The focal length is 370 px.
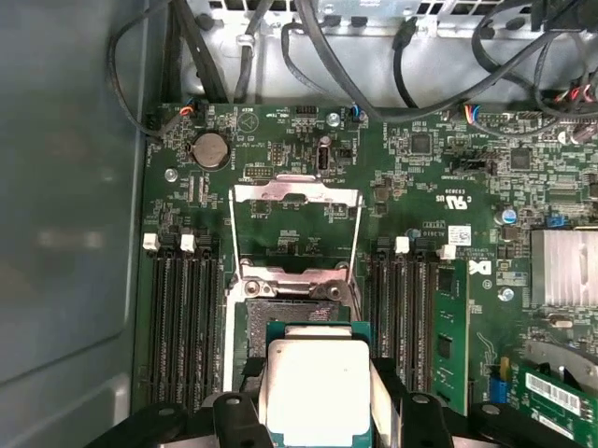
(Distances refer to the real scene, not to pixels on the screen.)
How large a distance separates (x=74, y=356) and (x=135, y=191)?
9.3cm

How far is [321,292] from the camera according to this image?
0.20 meters

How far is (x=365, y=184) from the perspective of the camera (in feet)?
0.71

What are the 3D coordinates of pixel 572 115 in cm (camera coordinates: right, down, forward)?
(14.6, -6.0, 19.5)

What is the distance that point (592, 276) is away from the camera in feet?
0.65

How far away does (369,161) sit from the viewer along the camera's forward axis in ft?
0.71

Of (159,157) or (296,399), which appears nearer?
(296,399)

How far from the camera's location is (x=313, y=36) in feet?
0.52

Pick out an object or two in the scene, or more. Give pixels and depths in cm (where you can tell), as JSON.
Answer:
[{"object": "thin steel wire rod", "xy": [356, 223]}, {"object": "large window", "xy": [294, 194]}, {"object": "round silvery coin battery", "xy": [209, 147], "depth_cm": 21.3}, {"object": "green circuit board", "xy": [279, 139], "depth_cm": 21.8}]

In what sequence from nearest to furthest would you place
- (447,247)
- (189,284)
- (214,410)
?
(214,410) < (447,247) < (189,284)

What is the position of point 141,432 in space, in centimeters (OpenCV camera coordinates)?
(-4.0, 5.3, 9.4)

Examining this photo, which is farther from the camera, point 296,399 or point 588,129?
point 588,129

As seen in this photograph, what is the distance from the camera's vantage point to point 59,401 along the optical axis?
152mm

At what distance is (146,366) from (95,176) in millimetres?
109

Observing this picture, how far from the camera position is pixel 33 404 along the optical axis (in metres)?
0.14

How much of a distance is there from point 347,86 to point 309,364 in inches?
5.10

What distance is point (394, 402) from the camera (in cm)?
11.1

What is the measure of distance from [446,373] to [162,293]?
159mm
